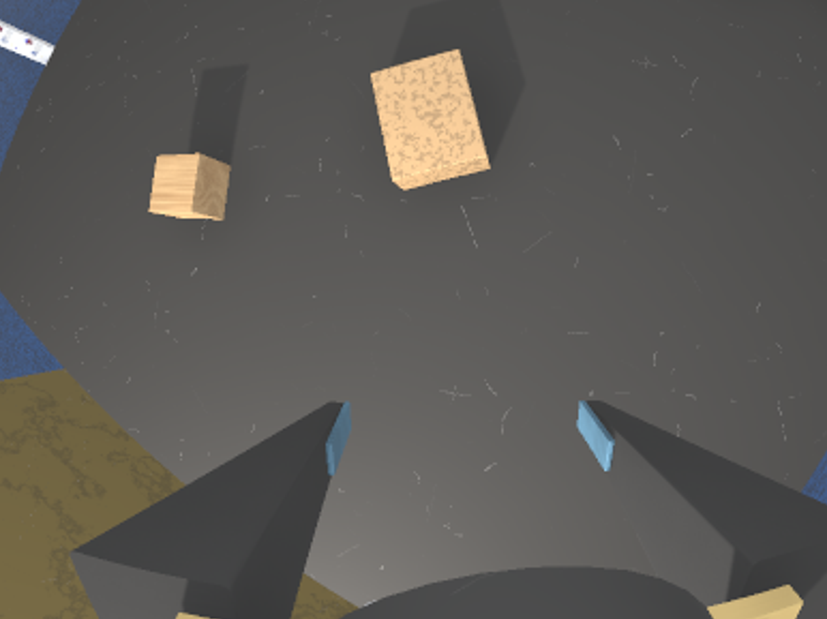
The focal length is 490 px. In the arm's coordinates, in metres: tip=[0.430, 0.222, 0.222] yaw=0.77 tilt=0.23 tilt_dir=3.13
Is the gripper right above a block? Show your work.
Block: pixel (189, 187)
Spot straight below the gripper: (489, 358)
Offset right in the picture ≈ -0.185 m
Offset up in the picture ≈ 0.105 m
Picture right, in the arm's axes = (cos(yaw), sin(yaw)) = (cos(0.77), sin(0.77)) = (0.718, 0.696)
Picture up, in the arm's axes = (-sin(yaw), cos(yaw)) = (-0.696, 0.718)
Move = offset right × picture right + offset up × picture up = -0.185 × (0.718, 0.696) + 0.105 × (-0.696, 0.718) = (-0.206, -0.053) m
Target = tip + move = (0.430, 0.222) + (-0.206, -0.053) = (0.224, 0.169) m
Length of the move = √((-0.206)² + (-0.053)²) = 0.213 m
Lined up (within 0.02 m)? 0.213 ≥ 0.02, so no
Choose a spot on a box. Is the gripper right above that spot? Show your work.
Box: pixel (429, 121)
Spot straight below the gripper: (489, 358)
Offset right in the picture ≈ -0.032 m
Offset up in the picture ≈ 0.135 m
Picture right, in the arm's axes = (cos(yaw), sin(yaw)) = (cos(0.77), sin(0.77)) = (0.718, 0.696)
Picture up, in the arm's axes = (-sin(yaw), cos(yaw)) = (-0.696, 0.718)
Move = offset right × picture right + offset up × picture up = -0.032 × (0.718, 0.696) + 0.135 × (-0.696, 0.718) = (-0.117, 0.075) m
Target = tip + move = (0.430, 0.222) + (-0.117, 0.075) = (0.313, 0.297) m
Length of the move = √((-0.117)² + 0.075²) = 0.139 m
Lined up (within 0.02 m)? 0.139 ≥ 0.02, so no
